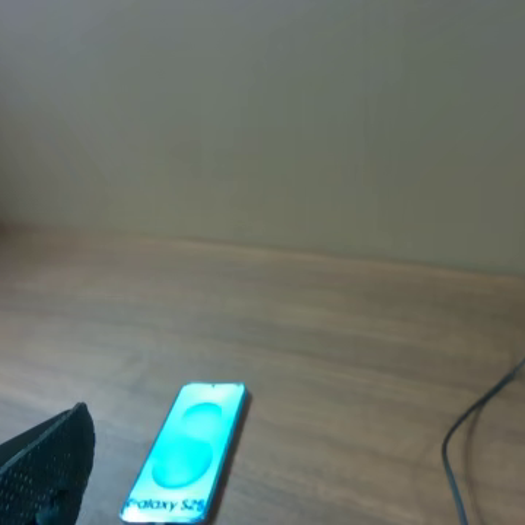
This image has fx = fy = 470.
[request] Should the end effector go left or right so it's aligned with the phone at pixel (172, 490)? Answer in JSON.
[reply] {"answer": "left"}
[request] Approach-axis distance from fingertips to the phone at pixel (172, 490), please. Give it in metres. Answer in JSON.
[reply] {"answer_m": 0.187}
